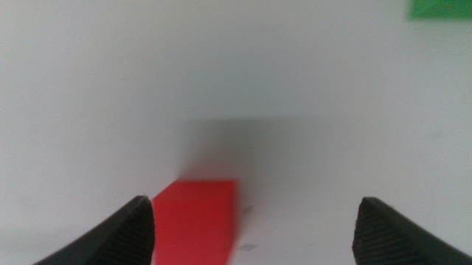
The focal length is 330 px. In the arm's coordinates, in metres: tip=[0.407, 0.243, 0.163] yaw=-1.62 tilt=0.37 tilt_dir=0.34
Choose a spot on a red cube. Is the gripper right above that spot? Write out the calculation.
Red cube: pixel (196, 219)
Going straight down, the gripper lands at: (270, 175)
Gap right in the picture ≈ -0.039 m
Gap up in the picture ≈ -0.018 m
Picture right, in the arm's axes = (cos(yaw), sin(yaw)) = (cos(-1.62), sin(-1.62)) = (-0.049, -0.999)
Picture up, in the arm's axes = (-sin(yaw), cos(yaw)) = (0.999, -0.049)
Move = gap right × picture right + gap up × picture up = -0.039 × (-0.049, -0.999) + (-0.018) × (0.999, -0.049) = (-0.016, 0.040) m
Goal = tip + move = (0.407, 0.243) + (-0.016, 0.040) = (0.391, 0.283) m
Distance to move = √((-0.016)² + 0.040²) = 0.043 m
Lined up (within 0.02 m)? 0.043 ≥ 0.02, so no
